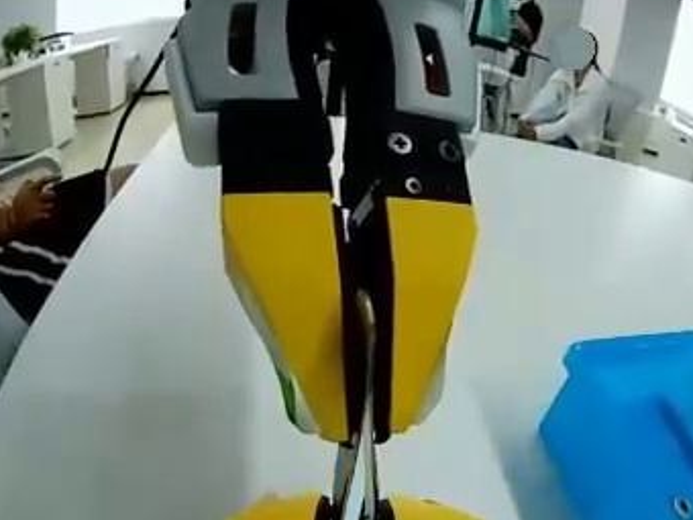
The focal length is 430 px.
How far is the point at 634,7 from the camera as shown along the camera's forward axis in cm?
277.9

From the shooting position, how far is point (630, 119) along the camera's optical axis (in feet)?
6.517

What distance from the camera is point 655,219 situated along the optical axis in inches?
19.19

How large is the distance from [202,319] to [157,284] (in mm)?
49

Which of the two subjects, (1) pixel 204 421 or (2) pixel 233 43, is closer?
(2) pixel 233 43

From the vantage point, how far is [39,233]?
2.155 feet

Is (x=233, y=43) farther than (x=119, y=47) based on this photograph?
No

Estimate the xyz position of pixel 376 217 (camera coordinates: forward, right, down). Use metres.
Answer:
(0.087, 0.006, -0.009)

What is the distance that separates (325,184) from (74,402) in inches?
7.10

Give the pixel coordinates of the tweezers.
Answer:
(355, 480)

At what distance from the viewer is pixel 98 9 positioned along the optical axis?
11.022 ft

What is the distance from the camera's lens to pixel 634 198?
0.543m

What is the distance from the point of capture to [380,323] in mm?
82

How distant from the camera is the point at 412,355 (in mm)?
80

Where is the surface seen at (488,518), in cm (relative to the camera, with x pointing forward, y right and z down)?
(14.8, 5.9, 10.6)

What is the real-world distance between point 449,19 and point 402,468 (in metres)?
0.170

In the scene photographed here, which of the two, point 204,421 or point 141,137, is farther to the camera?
point 141,137

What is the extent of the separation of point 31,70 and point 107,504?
3.354 metres
